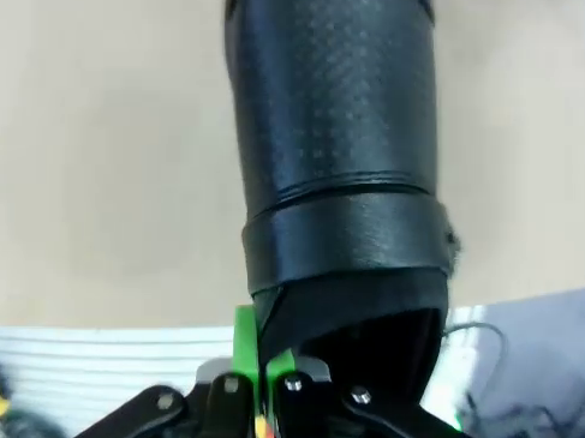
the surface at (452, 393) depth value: 0.61 metres.
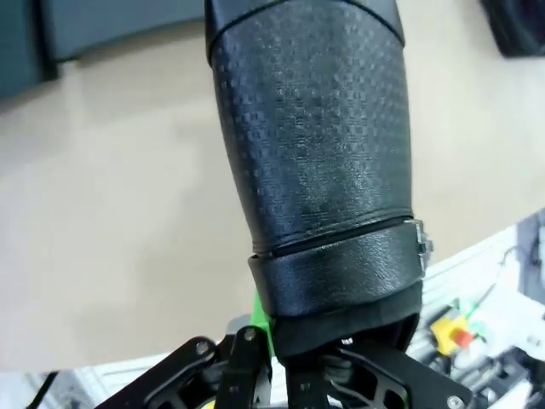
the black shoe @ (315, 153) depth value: 0.09 metres.
